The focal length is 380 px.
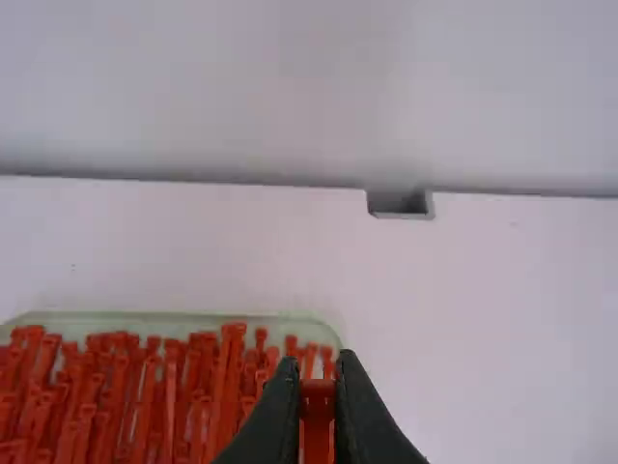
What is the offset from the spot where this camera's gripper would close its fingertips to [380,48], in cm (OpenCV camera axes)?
(4.2, -15.9, 15.5)

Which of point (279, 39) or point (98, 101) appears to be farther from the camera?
point (98, 101)

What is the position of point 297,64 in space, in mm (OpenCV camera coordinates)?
(-14, -119, 261)

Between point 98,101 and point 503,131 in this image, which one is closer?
point 98,101

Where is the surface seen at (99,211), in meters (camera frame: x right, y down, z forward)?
(-0.193, -0.022, 0.332)

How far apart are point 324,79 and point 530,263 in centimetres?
25.4

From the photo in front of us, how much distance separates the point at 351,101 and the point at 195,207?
0.549ft

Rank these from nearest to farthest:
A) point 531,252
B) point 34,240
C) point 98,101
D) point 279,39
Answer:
point 279,39, point 98,101, point 34,240, point 531,252

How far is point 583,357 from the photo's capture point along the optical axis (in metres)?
0.319

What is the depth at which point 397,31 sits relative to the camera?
23.9 centimetres

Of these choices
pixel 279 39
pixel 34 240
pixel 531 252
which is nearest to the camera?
pixel 279 39

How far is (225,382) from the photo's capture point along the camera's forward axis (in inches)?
10.70

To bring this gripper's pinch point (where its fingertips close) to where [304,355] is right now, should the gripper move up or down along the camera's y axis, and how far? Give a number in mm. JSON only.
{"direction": "down", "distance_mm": 58}

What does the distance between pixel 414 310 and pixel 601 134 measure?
0.747ft

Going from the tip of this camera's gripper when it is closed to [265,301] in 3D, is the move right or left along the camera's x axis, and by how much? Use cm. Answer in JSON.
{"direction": "left", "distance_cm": 4.4}

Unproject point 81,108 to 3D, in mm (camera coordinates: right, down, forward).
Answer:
(-185, -100, 294)

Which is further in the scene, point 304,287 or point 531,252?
point 531,252

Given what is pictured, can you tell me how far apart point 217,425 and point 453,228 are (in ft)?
0.867

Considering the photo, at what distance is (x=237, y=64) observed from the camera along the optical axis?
260 mm

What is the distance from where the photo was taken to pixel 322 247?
0.340 m

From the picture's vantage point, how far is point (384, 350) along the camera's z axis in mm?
306

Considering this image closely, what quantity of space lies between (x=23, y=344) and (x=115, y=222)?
11.3cm

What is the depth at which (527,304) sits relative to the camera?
1.101 feet

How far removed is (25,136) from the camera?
0.321 m

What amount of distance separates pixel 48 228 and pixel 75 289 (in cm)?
6.4

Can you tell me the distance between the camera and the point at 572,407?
0.300m

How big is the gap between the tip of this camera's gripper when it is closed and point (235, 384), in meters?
0.199
